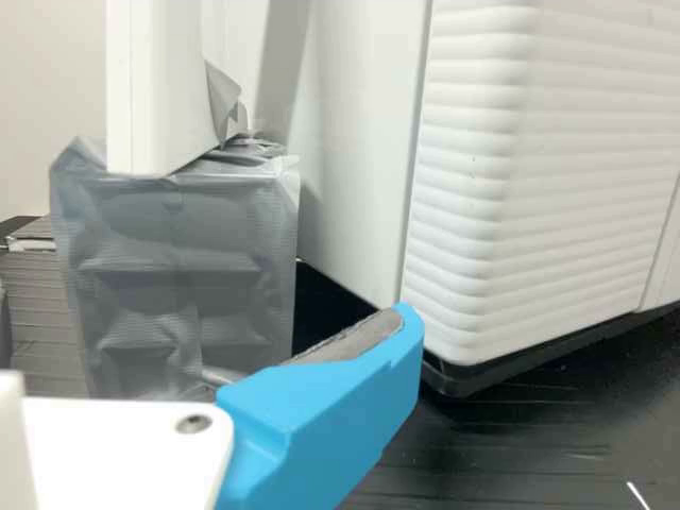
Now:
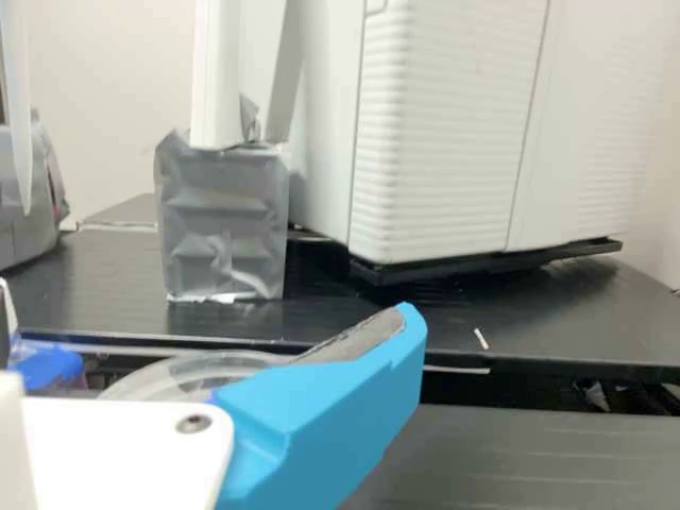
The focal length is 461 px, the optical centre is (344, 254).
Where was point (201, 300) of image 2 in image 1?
hidden
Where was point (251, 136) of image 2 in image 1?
[230, 131]
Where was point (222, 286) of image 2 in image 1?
[188, 391]
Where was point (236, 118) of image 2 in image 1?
[199, 110]
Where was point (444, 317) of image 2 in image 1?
[563, 446]
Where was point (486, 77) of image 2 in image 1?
[661, 30]
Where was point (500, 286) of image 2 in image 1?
[619, 358]
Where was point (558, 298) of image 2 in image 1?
out of view
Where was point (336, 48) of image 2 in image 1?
out of view
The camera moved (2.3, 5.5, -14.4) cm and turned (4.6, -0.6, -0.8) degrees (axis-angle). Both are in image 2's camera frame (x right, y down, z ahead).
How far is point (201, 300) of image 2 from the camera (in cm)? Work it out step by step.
In image 1: hidden, so can't triangulate
Estimated depth: about 35.4 cm
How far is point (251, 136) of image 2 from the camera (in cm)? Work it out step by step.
In image 1: (230, 131)
Lens distortion: small
Corrected for the turn = (230, 131) rotated by (-4.6, 0.6, 0.8) degrees = (239, 169)
Shift in y = 169 - 136 = 33 px
Pixels from centre = 169 - 254 = -85 px
Depth = (focal length * move down - pixels from centre * move ahead) / shift = (461 * 5.5 - (-85) * (-14.4)) / 33 = (2535.5 - 1224) / 33 = 1311.5 / 33 = 39.7 cm
